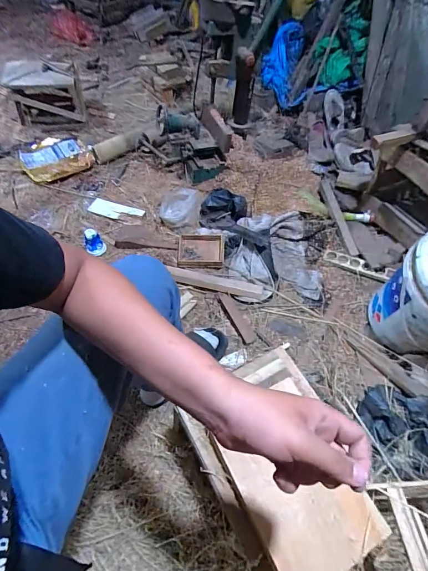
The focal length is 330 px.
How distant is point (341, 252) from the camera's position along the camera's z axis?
1235mm

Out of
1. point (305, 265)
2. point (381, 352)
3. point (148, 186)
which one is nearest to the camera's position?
point (381, 352)

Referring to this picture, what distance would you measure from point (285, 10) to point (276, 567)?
232.5 centimetres

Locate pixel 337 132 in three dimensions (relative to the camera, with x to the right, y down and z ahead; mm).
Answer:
(600, -743, 1580)

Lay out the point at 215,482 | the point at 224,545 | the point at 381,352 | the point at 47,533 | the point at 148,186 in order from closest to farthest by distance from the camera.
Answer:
1. the point at 47,533
2. the point at 215,482
3. the point at 224,545
4. the point at 381,352
5. the point at 148,186

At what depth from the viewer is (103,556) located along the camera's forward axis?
674 mm

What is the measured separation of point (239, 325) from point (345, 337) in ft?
1.141

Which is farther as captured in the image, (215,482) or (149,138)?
(149,138)

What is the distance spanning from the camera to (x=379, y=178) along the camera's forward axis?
51.60 inches

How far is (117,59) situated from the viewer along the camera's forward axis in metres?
2.050

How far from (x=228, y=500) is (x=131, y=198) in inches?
44.25

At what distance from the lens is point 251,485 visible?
0.547 meters

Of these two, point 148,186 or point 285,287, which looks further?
point 148,186

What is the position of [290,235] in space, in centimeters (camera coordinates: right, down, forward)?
(27.6, -18.0, 118.2)

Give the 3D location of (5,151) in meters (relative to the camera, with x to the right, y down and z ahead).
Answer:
(-0.879, -0.566, 1.374)

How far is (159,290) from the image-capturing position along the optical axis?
497 mm

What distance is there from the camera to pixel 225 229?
1.162 m

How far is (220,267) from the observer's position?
111.7cm

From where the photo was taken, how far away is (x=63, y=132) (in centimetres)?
159.0

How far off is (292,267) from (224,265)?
23.6 cm

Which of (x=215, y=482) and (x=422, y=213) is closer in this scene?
(x=215, y=482)

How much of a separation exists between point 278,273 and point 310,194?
0.457 meters

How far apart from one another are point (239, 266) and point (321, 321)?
32.6 centimetres
